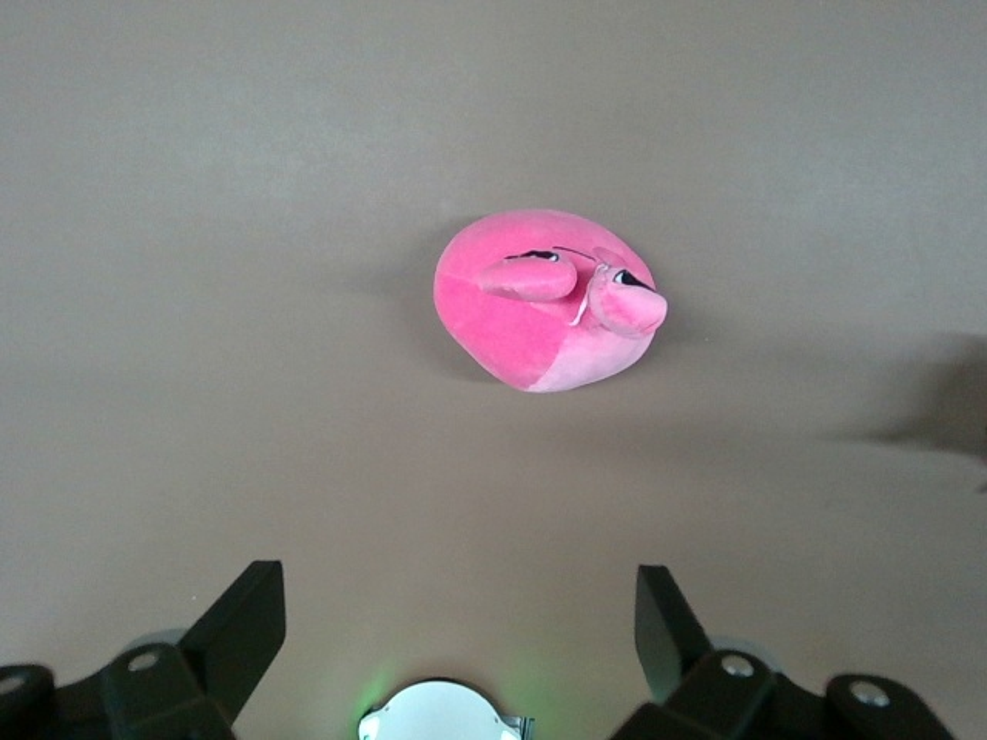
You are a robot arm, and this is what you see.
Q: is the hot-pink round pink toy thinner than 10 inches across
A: yes
